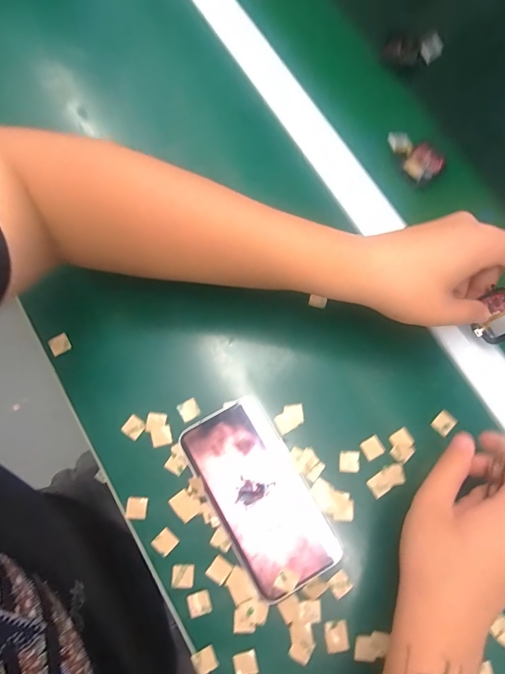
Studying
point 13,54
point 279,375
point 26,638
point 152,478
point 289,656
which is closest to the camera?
point 26,638

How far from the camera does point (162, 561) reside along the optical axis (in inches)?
10.98

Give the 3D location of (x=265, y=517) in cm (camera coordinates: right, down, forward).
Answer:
(1.1, 14.1, 27.9)

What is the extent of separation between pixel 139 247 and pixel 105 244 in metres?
0.022

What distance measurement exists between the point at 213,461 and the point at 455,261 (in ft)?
0.739

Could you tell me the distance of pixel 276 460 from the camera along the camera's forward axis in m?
0.296

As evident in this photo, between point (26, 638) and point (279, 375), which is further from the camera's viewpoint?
point (279, 375)

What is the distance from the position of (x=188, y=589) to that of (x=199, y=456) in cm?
9.9

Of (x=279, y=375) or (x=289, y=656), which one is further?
(x=279, y=375)

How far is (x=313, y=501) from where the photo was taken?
287 mm

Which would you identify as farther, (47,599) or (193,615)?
(193,615)

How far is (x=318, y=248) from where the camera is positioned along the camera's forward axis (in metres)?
0.275

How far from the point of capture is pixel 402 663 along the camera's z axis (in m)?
0.190

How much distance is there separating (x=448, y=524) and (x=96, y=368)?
0.302 metres

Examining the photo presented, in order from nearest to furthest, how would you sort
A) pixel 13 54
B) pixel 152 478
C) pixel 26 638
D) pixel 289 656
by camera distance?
1. pixel 26 638
2. pixel 289 656
3. pixel 152 478
4. pixel 13 54

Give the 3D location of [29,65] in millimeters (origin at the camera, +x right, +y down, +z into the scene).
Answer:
(-266, -320, 569)

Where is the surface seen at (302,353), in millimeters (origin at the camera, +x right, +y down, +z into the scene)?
(51, 21, 373)

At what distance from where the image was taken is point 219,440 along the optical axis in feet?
0.990

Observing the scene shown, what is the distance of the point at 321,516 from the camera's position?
0.281 metres

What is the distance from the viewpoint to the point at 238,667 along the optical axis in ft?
0.807

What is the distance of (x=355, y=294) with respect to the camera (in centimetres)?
27.2

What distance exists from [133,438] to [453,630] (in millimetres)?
259

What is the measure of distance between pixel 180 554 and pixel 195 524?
2.5 cm
